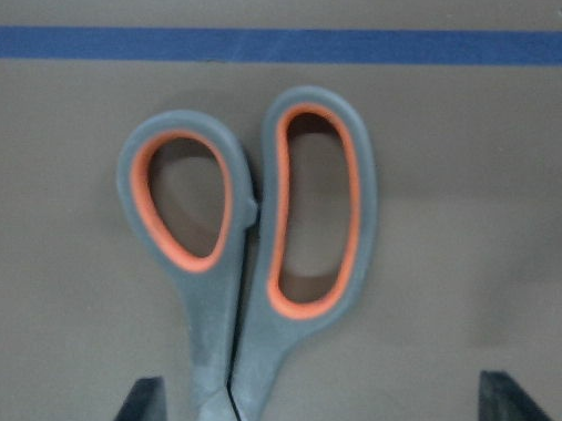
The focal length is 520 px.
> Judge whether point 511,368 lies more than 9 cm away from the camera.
yep
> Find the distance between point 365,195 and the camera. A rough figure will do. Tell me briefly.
I'd say 16 cm.
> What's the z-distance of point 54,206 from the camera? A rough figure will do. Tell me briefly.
It's about 17 cm away.
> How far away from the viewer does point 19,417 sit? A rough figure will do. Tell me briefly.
Looks like 18 cm.
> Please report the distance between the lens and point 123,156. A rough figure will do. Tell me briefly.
16 cm.
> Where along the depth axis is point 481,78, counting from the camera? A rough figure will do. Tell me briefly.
It's 15 cm away.
